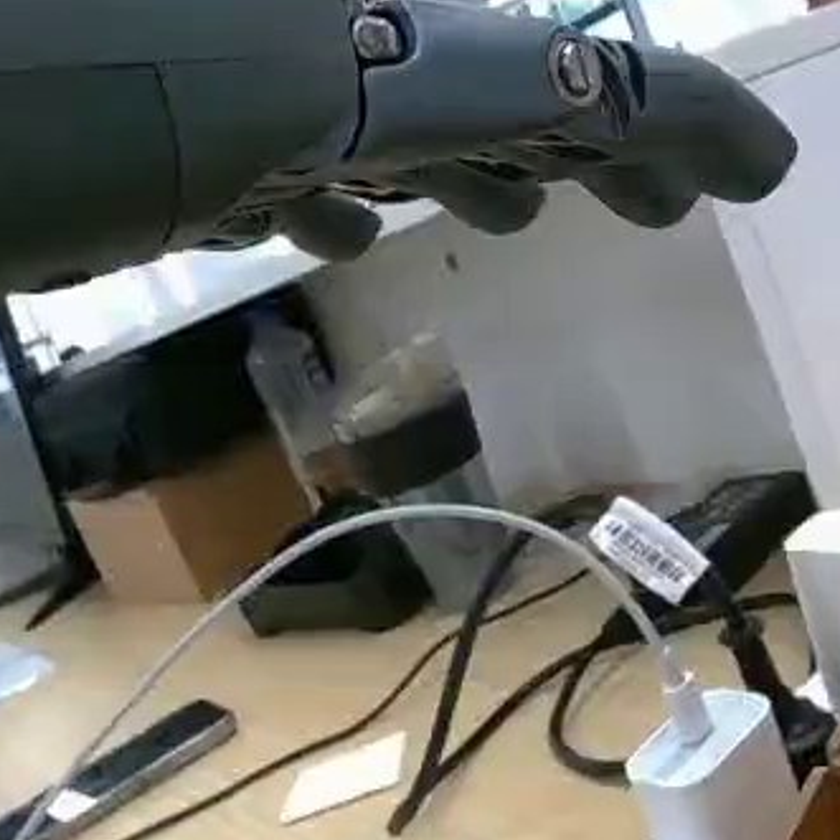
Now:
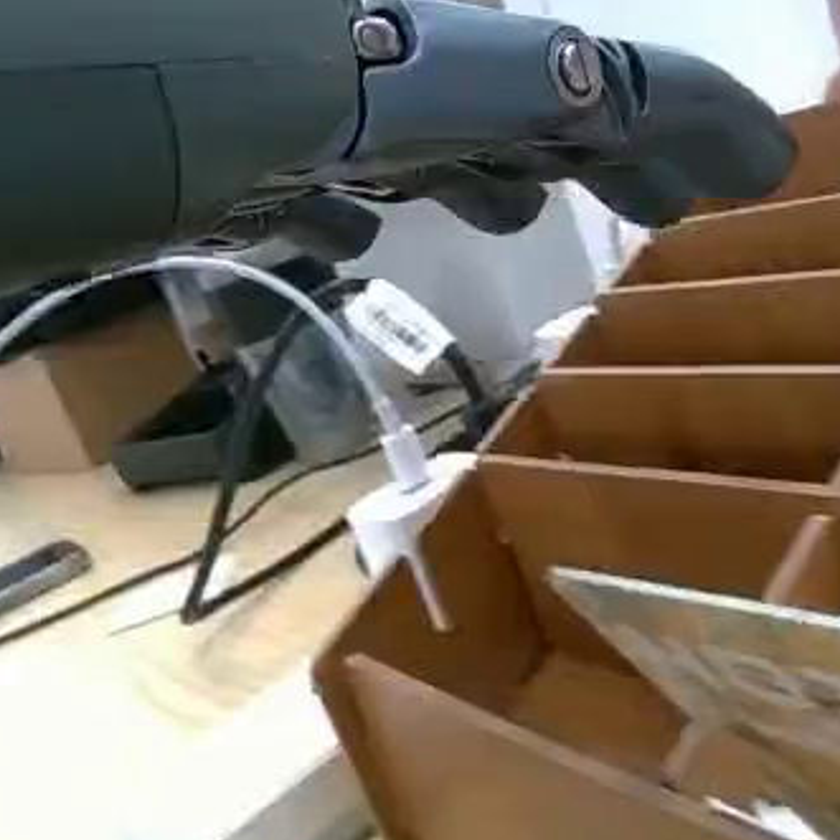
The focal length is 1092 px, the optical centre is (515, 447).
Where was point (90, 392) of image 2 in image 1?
[205, 529]
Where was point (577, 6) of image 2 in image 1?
hidden
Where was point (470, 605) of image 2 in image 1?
out of view
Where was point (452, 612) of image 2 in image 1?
out of view
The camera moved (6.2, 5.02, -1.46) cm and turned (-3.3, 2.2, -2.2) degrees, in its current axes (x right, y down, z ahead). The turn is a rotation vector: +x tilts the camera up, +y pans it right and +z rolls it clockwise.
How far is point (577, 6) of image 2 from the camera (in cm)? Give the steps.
Match in image 1: hidden, so can't triangulate
Depth: about 40.8 cm
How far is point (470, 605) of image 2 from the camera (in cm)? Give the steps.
Match in image 1: out of view, so can't triangulate
Depth: about 24.0 cm
